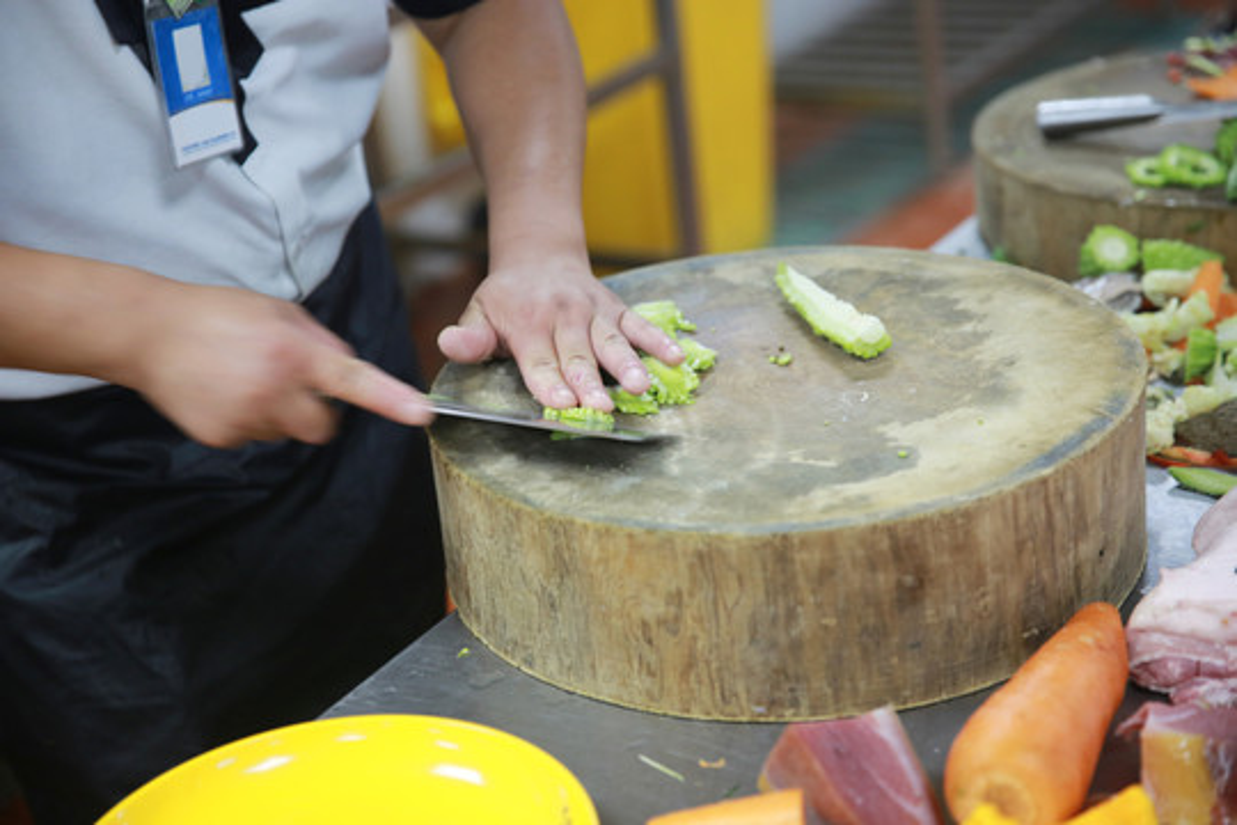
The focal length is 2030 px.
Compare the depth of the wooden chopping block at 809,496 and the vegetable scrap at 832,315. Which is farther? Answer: Probably the vegetable scrap.
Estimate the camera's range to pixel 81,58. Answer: Looks like 1.34 m.
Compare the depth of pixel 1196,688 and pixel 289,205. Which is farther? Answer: Looks like pixel 289,205.
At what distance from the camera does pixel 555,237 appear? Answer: 1.48 m.
